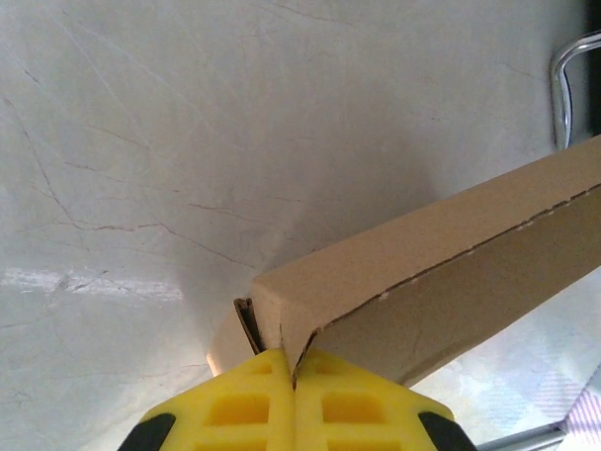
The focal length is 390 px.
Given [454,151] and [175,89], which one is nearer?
[175,89]

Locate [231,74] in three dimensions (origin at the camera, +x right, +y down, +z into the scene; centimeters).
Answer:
(-3.0, -6.7, 17.0)

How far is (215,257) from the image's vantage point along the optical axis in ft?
0.666

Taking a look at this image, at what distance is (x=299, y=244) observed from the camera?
0.227 m

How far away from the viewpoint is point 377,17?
0.637ft

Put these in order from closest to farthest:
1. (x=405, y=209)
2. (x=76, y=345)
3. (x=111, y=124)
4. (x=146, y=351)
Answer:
(x=111, y=124)
(x=76, y=345)
(x=146, y=351)
(x=405, y=209)

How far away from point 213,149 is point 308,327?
0.122 meters

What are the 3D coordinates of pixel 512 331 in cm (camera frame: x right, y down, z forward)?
(22.7, 11.4, 41.8)

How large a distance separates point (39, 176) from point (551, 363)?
0.607 metres

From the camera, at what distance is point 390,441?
2.30 inches

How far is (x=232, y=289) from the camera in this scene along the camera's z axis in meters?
0.216

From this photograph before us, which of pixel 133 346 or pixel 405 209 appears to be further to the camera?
pixel 405 209

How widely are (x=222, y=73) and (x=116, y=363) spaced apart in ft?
0.506

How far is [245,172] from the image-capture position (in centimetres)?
19.2

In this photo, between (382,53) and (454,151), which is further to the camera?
(454,151)

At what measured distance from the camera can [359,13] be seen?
188 mm

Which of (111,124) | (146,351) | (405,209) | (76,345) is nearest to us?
(111,124)

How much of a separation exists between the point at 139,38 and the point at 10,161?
0.223ft

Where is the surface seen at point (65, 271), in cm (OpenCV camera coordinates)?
(-10.4, 2.0, 16.8)

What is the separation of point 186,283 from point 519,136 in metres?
0.257

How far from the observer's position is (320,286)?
0.304 feet

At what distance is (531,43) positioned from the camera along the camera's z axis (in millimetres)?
256

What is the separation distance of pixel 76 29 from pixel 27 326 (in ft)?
0.417
